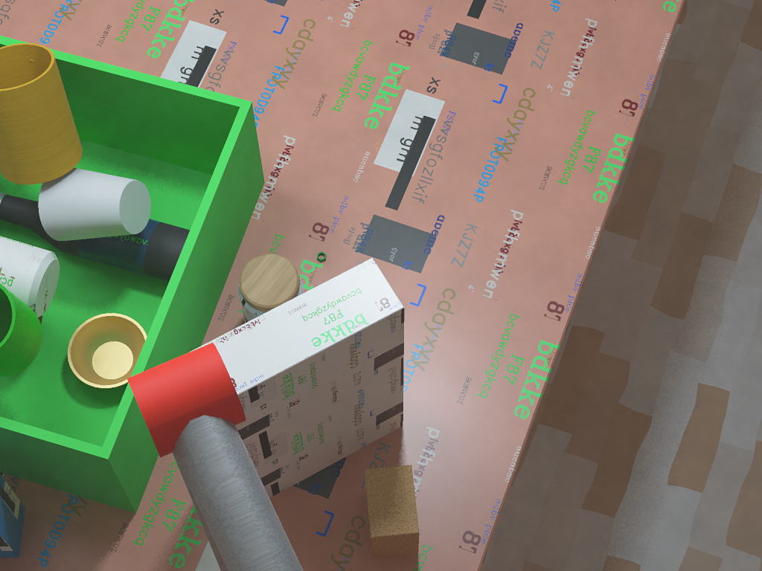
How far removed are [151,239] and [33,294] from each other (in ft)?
0.52

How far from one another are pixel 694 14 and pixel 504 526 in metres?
0.94

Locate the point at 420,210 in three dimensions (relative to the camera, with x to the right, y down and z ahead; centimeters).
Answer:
(4.4, -8.3, 172.8)

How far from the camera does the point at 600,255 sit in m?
2.40

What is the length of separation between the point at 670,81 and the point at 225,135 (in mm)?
1092

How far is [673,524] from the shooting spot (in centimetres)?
221.4

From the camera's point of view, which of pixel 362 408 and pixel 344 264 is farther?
pixel 344 264

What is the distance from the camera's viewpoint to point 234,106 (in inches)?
62.66

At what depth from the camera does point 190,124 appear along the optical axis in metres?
1.66

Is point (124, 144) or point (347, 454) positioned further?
point (124, 144)

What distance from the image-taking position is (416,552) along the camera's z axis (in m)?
1.56

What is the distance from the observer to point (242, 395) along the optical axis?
1.33 meters

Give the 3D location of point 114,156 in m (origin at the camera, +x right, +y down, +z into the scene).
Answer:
(-0.300, -0.145, 1.758)

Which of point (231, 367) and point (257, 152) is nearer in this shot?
point (231, 367)

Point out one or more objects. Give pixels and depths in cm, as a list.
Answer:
- box (391,511): 150.9 cm
- bowl (106,350): 165.3 cm

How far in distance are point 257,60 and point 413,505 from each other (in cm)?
58.9

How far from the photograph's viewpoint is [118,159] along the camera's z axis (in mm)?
1756

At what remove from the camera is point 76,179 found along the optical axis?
158.6cm
